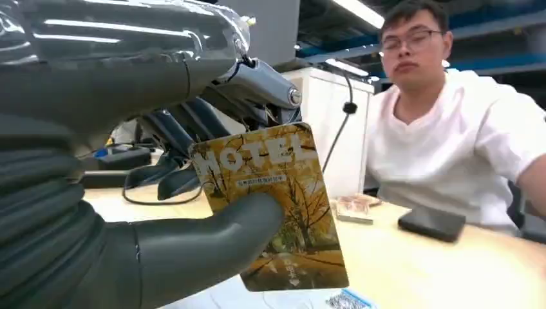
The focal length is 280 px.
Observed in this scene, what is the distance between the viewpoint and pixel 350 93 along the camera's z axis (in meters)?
0.54

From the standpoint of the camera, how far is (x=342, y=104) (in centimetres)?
54.8

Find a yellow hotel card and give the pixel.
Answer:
(304, 211)
